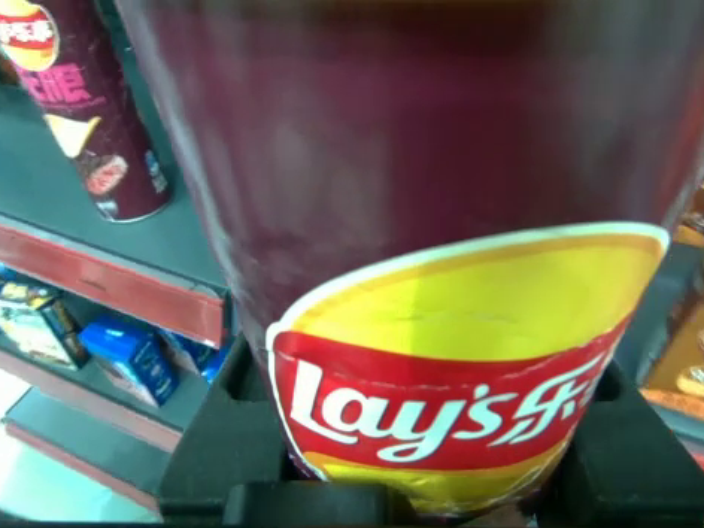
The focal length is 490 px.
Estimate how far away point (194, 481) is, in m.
0.073
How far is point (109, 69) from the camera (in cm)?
33.9
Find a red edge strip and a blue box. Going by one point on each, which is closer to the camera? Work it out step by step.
Red edge strip: at (103, 409), depth ≈ 76.2 cm
Blue box: at (121, 343), depth ≈ 66.2 cm
Comparison: 66.2 < 76.2
Closer: blue box
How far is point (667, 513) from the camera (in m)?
0.068
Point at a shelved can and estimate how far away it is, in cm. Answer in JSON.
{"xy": [51, 32], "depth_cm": 30.1}
